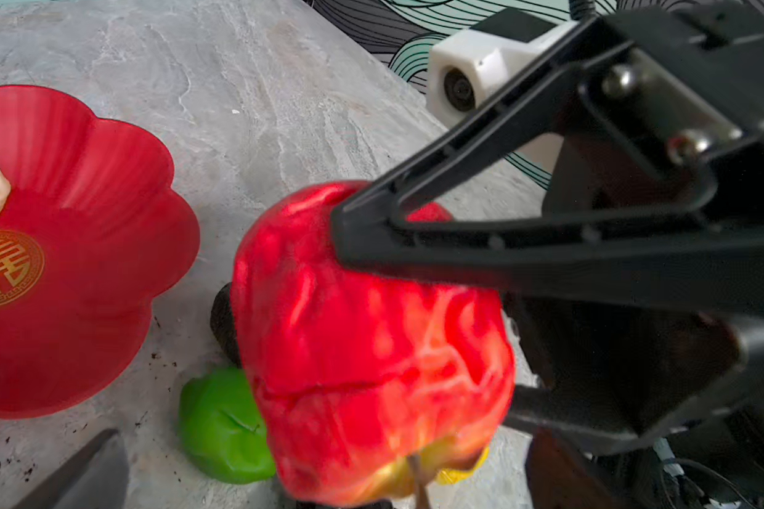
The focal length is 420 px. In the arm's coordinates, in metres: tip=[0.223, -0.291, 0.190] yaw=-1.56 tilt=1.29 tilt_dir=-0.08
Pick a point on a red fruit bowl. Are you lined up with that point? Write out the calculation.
Red fruit bowl: at (90, 244)
Spot straight below the gripper: (322, 447)
Gap right in the image ≈ -0.125 m
Gap up in the image ≈ 0.175 m
Image right, in the arm's axes = (cos(yaw), sin(yaw)) = (cos(-1.56), sin(-1.56)) = (0.011, -1.000)
Image up, in the arm's axes = (-sin(yaw), cos(yaw)) = (1.000, 0.011)
Move = gap right × image right + gap up × image up = -0.125 × (0.011, -1.000) + 0.175 × (1.000, 0.011) = (0.174, 0.127) m
Goal = tip + move = (0.223, -0.291) + (0.174, 0.127) = (0.397, -0.164) m
Length of the move = √(0.174² + 0.127²) = 0.215 m
Lined up (within 0.02 m)? 0.215 ≥ 0.02, so no
